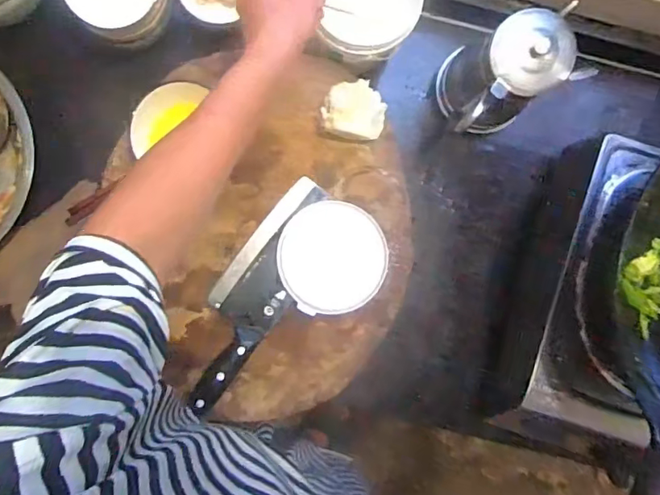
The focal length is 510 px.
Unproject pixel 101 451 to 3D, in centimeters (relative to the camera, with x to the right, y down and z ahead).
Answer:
(-11.8, 10.5, 25.4)

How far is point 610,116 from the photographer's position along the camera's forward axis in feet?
2.280

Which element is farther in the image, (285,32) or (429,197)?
(429,197)

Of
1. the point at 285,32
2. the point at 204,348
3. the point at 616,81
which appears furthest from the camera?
the point at 616,81

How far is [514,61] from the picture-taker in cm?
57.1

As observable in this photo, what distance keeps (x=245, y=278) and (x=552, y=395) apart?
14.38 inches

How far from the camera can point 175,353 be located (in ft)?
1.867

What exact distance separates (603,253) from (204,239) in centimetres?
44.5

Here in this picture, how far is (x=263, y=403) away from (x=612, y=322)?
0.390 metres

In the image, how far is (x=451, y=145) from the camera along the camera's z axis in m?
0.688

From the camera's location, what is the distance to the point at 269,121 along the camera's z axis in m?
0.595

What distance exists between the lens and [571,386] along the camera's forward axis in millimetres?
590

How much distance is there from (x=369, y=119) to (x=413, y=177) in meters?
0.148

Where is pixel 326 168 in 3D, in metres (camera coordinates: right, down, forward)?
(-0.005, -0.091, 0.597)

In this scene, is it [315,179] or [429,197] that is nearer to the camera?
[315,179]

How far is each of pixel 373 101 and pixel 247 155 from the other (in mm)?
156

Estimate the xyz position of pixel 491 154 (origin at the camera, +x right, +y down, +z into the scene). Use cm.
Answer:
(20.4, -11.9, 68.0)

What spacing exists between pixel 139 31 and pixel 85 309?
0.414m

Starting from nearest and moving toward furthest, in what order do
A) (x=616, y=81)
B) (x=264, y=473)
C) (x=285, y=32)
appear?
1. (x=264, y=473)
2. (x=285, y=32)
3. (x=616, y=81)

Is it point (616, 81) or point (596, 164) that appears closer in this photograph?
point (596, 164)

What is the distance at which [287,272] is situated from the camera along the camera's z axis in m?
0.583

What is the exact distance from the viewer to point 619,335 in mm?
580

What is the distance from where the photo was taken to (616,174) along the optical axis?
1.995 ft
